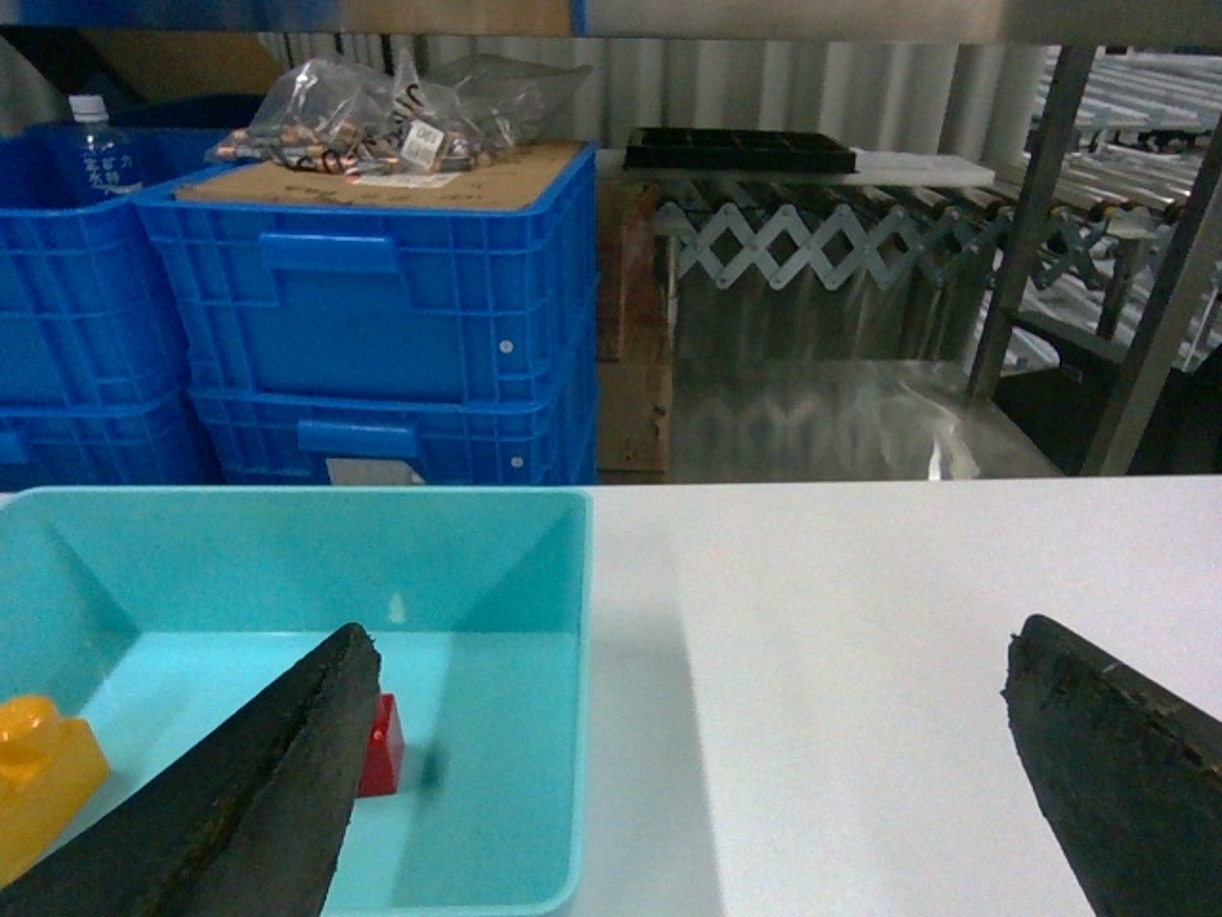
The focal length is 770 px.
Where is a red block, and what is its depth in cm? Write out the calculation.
Position in the image: (384, 747)
Edges: (376, 796), (395, 704)
Size in the image = √((395 - 376)² + (796 - 704)²) = 94 px
True size ≈ 4.3 cm
Distance from the camera = focal length · true size / size in the image = 770 · 4.3 / 94 = 35.2 cm
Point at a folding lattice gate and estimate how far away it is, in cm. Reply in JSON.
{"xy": [860, 237], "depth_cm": 148.4}
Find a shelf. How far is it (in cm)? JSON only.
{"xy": [1163, 325], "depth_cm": 96.8}
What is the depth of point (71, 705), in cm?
41.5
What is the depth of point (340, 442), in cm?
65.7
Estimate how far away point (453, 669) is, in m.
0.441
